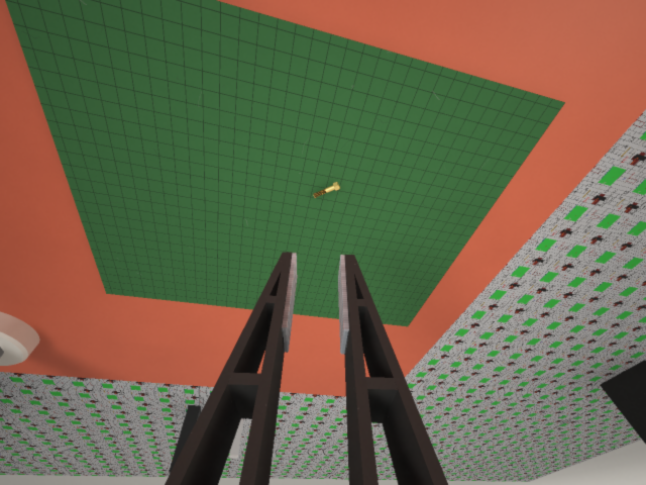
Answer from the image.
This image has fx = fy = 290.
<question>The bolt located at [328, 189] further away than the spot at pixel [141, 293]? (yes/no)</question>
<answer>No.</answer>
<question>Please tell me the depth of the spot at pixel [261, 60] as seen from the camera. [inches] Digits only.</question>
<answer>7.2</answer>
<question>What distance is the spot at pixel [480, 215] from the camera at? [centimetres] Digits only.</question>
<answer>26.8</answer>
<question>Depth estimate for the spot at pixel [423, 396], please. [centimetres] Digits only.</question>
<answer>229.8</answer>
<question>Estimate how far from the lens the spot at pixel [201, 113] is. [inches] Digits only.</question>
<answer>7.9</answer>
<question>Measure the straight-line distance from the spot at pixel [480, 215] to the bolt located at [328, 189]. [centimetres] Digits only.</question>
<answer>14.7</answer>
